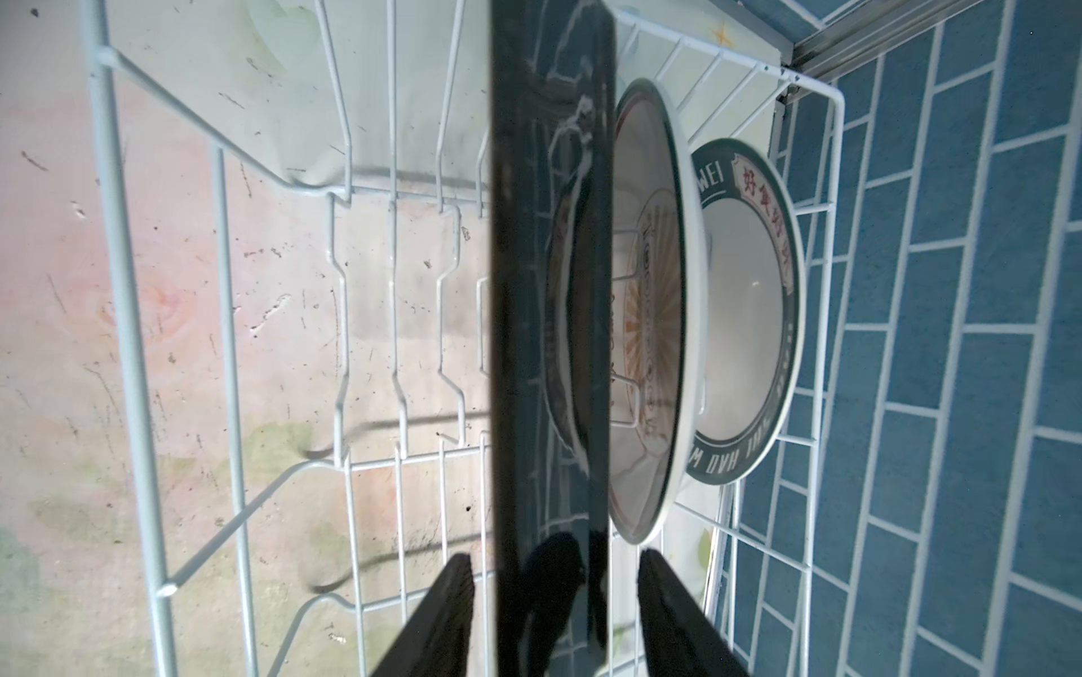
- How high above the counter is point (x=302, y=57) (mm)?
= 0
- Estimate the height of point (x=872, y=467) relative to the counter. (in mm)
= 87
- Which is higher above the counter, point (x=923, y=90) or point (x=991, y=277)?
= point (x=991, y=277)
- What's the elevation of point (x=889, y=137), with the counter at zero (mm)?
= 58
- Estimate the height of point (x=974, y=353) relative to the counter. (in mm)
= 137
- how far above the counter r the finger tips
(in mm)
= 182
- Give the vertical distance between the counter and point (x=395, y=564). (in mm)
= 0
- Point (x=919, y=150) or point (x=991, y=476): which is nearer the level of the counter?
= point (x=919, y=150)
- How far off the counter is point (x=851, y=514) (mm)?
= 77
